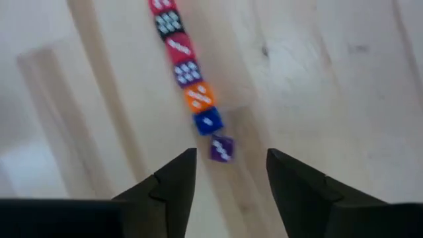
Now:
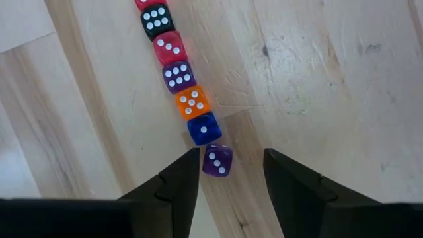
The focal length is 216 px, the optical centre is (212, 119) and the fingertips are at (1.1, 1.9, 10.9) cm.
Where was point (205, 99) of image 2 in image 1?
[211, 94]
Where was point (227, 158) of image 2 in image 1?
[229, 147]
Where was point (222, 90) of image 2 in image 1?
[226, 85]
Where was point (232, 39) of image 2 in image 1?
[236, 40]
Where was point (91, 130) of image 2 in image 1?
[108, 121]
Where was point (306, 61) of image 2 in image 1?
[301, 60]
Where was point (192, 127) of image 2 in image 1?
[199, 119]
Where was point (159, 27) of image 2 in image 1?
[171, 29]
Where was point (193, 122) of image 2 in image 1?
[199, 114]
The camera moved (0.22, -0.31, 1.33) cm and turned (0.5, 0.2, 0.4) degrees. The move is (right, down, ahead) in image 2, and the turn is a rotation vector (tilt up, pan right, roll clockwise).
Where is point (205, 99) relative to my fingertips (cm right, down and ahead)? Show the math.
In image 1: (211, 94)
Lens distortion: small
With the camera's turn undone = (211, 94) rotated by (-0.5, -0.2, -0.4) degrees = (210, 96)
Parallax in x = 210 − 205 = 5 px, too small to triangulate
Estimated depth ≈ 10.3 cm
Right of the camera = (x − centre x) × depth ÷ focal length = (205 − 212) × 10.3 ÷ 216 = -0.3 cm
Down from the camera = (y − centre y) × depth ÷ focal length = (99 − 119) × 10.3 ÷ 216 = -1.0 cm
Offset = (right, down, depth) − fingertips = (-0.3, -1.0, 10.3) − (1.1, 1.9, 10.9) = (-1.4, -2.9, -0.6) cm
Would the fingertips close on that exact spot? no
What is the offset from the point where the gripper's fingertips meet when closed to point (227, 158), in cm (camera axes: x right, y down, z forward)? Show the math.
In image 1: (229, 147)
Lens distortion: small
With the camera's turn undone = (229, 147) rotated by (-0.5, -0.2, -0.4) degrees = (228, 149)
Parallax in y = 149 − 158 = -9 px, too small to triangulate
Estimated depth ≈ 10.8 cm
Right of the camera = (x − centre x) × depth ÷ focal length = (227 − 212) × 10.8 ÷ 216 = 0.8 cm
Down from the camera = (y − centre y) × depth ÷ focal length = (158 − 119) × 10.8 ÷ 216 = 2.0 cm
Offset = (right, down, depth) − fingertips = (0.8, 2.0, 10.8) − (1.1, 1.9, 10.9) = (-0.3, 0.1, -0.1) cm
Would the fingertips close on that exact spot? yes
